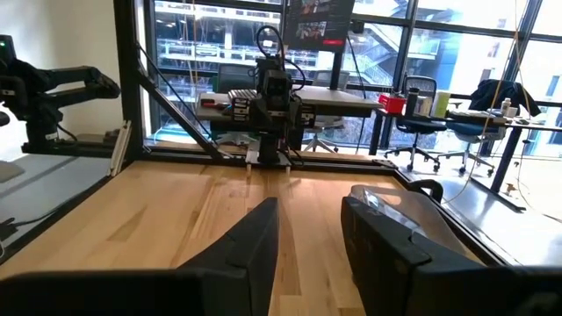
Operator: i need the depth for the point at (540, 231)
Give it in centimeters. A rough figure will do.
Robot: Approx. 224 cm
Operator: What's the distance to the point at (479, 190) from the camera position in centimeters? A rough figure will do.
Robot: Approx. 297 cm
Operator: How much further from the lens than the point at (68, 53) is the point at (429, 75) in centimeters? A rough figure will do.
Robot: Approx. 48 cm
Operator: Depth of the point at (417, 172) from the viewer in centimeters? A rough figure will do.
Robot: Approx. 331 cm
